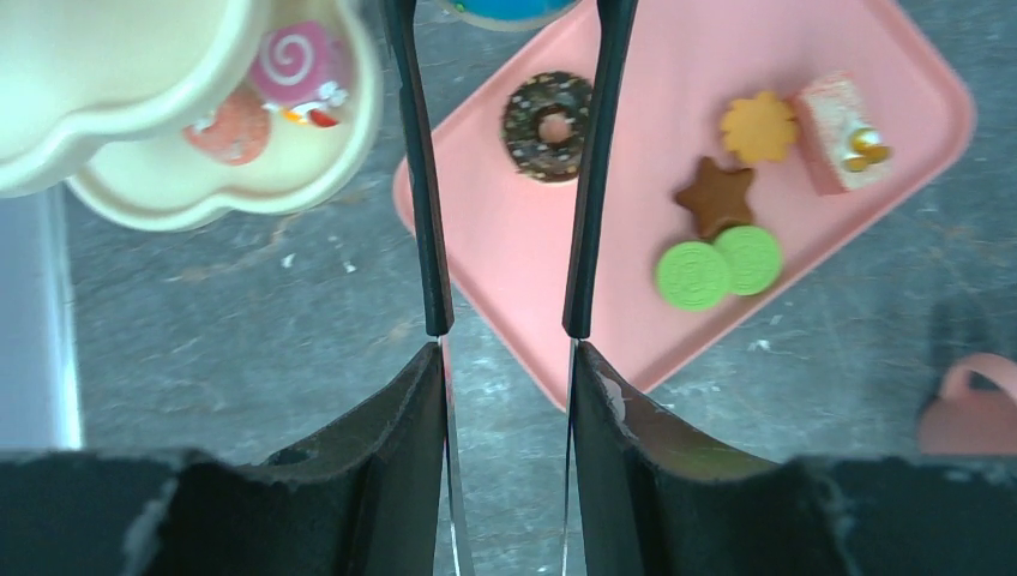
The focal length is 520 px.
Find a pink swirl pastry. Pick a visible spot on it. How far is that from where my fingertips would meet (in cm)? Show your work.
Where the fingertips would meet: at (510, 354), depth ≈ 14.9 cm
Pink swirl pastry: at (298, 75), depth ≈ 31.9 cm
Forward = object depth − fingertip depth = 31.9 − 14.9 = 17.0 cm
Right of the fingertips ≈ -13.4 cm
Down from the fingertips ≈ -15.2 cm
Straight-line distance = √(forward² + right² + down²) = √(17.0² + (-13.4)² + (-15.2)²) = 26.4 cm
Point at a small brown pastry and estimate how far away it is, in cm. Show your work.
Pixel: (711, 198)
Opposite edges: (714, 161), (714, 238)
Size in the image = 238 − 161 = 77 px
Physical size ≈ 4.7 cm
Depth = focal length × physical size ÷ size in the image = 520 × 4.7 ÷ 77 = 31.7 cm
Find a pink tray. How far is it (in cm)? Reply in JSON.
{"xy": [718, 51], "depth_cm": 32.0}
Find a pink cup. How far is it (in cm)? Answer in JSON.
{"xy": [969, 420], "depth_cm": 28.4}
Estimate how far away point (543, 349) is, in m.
0.354
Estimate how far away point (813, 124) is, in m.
0.289
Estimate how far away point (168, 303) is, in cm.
39.0
